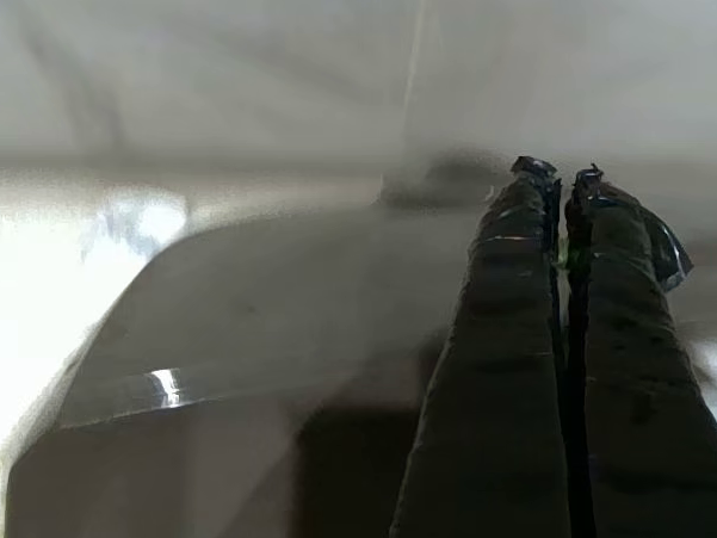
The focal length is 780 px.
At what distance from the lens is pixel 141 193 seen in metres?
0.54

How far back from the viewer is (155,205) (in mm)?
542

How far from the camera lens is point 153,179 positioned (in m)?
0.54

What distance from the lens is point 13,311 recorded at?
0.51 m

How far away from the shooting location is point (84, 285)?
0.52 meters

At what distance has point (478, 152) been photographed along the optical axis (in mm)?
559
